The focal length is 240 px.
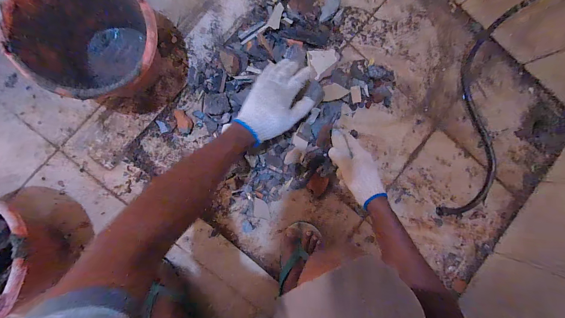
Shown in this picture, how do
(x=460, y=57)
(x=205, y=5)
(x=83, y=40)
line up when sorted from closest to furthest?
(x=83, y=40) → (x=205, y=5) → (x=460, y=57)

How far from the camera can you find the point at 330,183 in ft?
1.987

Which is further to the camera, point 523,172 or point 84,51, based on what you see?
point 523,172

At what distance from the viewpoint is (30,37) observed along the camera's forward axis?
42.4 centimetres

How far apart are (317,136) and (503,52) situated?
21.70 inches

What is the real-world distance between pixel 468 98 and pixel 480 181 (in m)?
0.228

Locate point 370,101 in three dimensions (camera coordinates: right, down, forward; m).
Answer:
(0.231, -0.150, 0.623)

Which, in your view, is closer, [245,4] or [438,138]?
[245,4]

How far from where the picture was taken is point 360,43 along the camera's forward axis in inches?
24.89

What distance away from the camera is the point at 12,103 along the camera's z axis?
20.76 inches

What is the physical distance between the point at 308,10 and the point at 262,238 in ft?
1.906

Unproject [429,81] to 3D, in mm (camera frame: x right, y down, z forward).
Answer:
(399, -210, 644)

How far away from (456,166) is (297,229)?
46.6 centimetres

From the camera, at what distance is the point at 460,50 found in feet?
2.099

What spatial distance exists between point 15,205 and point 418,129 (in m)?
0.966

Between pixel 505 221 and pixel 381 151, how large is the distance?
1.293 ft

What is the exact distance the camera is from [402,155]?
638mm

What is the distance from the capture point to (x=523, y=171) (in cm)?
66.5

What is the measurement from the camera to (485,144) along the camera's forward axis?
0.651 meters

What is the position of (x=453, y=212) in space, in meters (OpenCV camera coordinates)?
(0.465, 0.146, 0.646)

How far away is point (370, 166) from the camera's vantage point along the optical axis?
498 mm

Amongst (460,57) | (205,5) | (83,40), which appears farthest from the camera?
(460,57)
